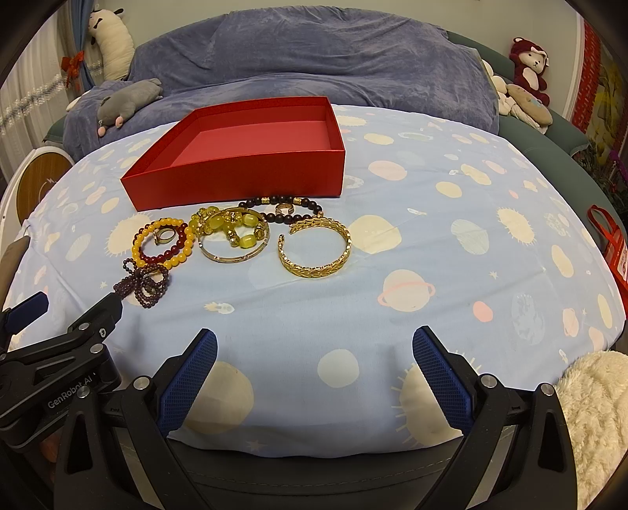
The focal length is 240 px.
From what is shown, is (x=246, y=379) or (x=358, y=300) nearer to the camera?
(x=246, y=379)

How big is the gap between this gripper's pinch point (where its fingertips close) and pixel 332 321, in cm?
2.5

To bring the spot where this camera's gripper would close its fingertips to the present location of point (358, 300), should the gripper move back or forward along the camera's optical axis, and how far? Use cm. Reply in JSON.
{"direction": "forward", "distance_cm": 3.3}

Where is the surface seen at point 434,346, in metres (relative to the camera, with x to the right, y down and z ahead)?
(0.051, 0.035, 0.092)

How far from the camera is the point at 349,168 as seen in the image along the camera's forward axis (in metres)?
0.270

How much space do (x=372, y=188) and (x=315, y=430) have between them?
225mm

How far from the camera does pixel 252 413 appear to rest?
0.115 metres

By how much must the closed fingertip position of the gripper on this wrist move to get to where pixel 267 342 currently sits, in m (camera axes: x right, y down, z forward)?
(-0.031, 0.012, 0.014)

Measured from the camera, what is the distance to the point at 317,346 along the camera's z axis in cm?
14.2

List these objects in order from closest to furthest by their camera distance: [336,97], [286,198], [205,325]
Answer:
[205,325], [286,198], [336,97]

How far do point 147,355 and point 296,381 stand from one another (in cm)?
10.6

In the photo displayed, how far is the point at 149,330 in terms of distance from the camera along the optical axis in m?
0.143

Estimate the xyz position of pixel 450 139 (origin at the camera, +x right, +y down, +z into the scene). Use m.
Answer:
(0.262, -0.242, 0.372)

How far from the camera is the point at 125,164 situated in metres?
0.327

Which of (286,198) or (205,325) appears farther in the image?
(286,198)

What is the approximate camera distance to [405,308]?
6.18 inches

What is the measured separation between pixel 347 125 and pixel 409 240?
28.2 centimetres

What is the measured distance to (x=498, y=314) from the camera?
0.150 m

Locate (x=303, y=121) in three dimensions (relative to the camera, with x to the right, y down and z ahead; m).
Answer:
(-0.021, -0.249, 0.374)

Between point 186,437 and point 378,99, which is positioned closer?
point 186,437

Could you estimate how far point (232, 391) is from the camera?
123 millimetres

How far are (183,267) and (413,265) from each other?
7.29 inches

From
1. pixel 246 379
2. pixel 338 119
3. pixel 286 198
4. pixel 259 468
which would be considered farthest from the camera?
pixel 338 119

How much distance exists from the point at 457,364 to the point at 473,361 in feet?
0.256

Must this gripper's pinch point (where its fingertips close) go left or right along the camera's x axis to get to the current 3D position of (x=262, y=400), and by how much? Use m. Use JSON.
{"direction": "left", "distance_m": 0.031}

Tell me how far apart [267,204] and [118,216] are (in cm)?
20.1

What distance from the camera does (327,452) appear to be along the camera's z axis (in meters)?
0.102
